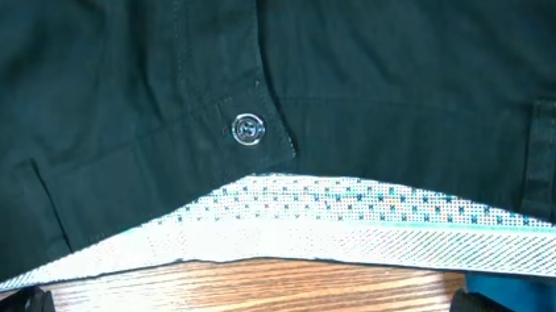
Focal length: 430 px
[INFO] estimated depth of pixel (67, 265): 21.4 cm.
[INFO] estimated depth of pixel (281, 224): 21.4 cm.
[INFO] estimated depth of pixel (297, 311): 22.6 cm.
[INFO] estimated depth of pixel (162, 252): 21.5 cm.
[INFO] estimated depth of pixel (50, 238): 21.1 cm.
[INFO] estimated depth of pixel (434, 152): 20.7 cm.
